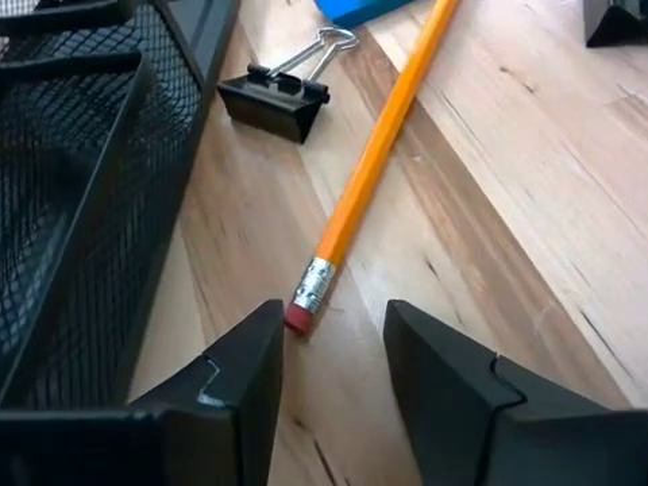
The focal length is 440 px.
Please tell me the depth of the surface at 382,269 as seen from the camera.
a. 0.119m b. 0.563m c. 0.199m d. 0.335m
a
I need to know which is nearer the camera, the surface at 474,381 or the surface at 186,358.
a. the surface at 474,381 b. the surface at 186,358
a
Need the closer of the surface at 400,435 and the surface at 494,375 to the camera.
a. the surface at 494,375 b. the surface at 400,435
a
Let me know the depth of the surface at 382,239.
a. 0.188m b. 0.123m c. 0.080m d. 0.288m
b
